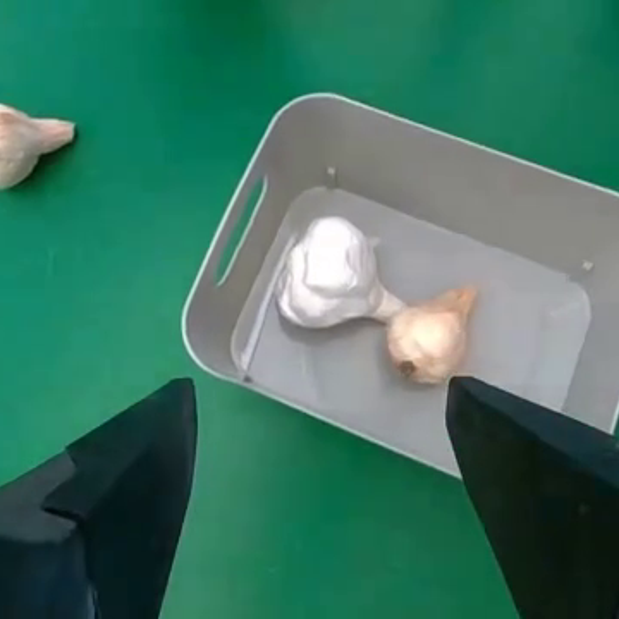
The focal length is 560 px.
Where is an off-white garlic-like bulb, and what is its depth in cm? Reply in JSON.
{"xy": [2, 138], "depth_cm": 30.7}
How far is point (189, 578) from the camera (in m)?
0.29
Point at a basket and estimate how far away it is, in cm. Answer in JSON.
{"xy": [583, 260], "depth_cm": 28.8}
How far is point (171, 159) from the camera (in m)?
0.34
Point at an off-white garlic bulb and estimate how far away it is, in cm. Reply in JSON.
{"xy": [427, 327], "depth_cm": 27.0}
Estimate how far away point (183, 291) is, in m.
0.32
